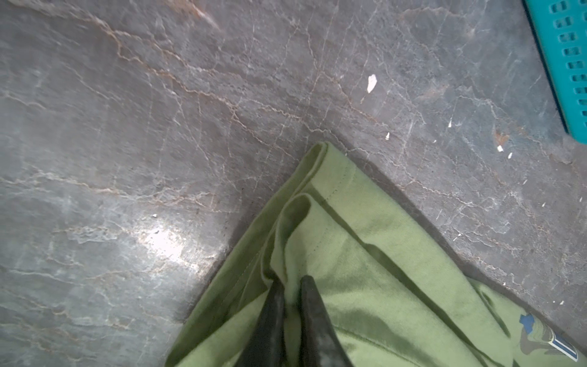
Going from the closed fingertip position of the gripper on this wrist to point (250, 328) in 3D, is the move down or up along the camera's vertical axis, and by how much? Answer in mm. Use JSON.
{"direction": "down", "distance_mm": 21}

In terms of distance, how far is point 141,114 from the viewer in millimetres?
102

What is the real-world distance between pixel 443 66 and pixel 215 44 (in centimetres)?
14.8

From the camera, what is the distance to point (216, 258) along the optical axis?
0.12 metres

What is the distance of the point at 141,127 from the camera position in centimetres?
10.2

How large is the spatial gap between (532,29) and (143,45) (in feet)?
0.87

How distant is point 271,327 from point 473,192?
0.19 metres

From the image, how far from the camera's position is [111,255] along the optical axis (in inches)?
4.25

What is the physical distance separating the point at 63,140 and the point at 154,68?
52 mm

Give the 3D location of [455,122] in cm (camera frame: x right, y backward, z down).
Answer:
(12.0, -15.2, -3.7)

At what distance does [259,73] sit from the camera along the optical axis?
112 mm

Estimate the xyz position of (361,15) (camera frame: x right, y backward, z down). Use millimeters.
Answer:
(41, -122, -89)

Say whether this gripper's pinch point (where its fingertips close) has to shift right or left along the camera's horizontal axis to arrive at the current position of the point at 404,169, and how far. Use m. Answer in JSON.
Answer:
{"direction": "right", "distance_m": 0.081}

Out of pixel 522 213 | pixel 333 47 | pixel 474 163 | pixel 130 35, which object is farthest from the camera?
pixel 522 213

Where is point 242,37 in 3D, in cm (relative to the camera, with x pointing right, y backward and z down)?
(-2.7, -10.8, -6.8)

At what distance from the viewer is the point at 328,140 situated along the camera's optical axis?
129 mm

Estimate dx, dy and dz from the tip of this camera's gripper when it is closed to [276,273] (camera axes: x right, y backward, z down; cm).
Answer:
(-0.7, -0.2, -0.9)

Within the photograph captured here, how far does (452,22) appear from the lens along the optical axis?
0.14m

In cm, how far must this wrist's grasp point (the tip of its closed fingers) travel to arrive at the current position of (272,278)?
1.2

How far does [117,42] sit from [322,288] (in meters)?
0.16

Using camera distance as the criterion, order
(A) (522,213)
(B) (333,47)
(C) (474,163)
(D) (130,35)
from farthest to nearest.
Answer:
(A) (522,213), (C) (474,163), (B) (333,47), (D) (130,35)

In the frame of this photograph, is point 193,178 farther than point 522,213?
No

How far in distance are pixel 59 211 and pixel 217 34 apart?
112 millimetres

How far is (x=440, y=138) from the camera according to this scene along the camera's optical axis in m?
0.15

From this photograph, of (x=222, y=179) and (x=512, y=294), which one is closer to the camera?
(x=222, y=179)

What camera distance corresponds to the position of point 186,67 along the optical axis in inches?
4.08

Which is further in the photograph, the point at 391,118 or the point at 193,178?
the point at 391,118
